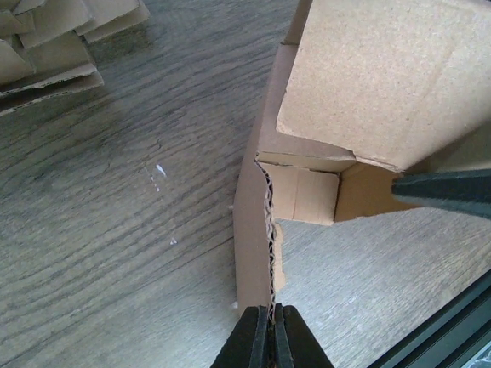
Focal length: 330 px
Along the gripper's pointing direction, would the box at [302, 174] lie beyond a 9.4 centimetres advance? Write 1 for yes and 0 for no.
1

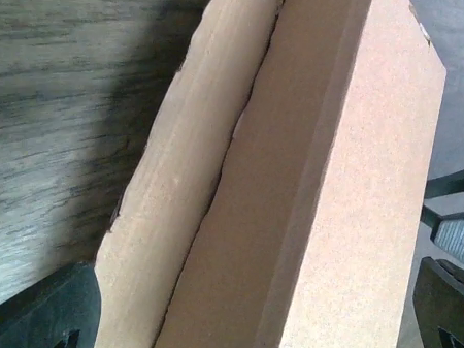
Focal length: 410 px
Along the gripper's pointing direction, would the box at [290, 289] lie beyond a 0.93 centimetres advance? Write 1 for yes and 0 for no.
1

